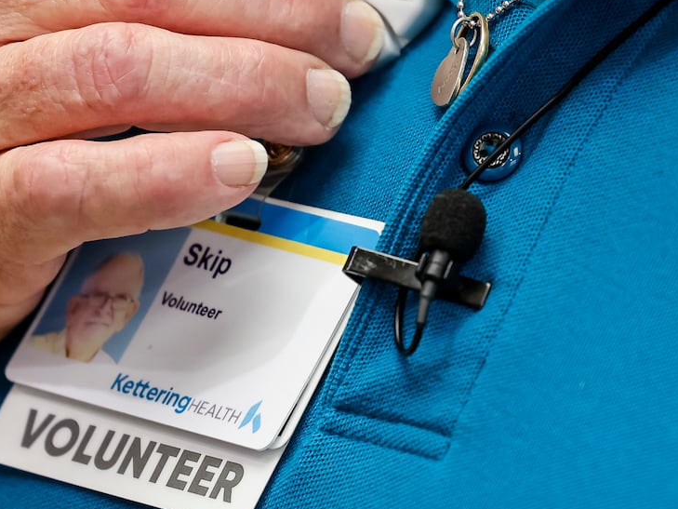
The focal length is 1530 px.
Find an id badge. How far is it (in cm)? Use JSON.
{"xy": [180, 358], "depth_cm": 33.6}
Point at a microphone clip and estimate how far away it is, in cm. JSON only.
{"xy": [414, 276], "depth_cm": 31.1}
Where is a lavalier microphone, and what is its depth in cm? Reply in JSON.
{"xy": [432, 263], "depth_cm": 30.6}
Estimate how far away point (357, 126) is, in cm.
34.5
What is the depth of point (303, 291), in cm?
33.1
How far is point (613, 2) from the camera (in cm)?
31.5
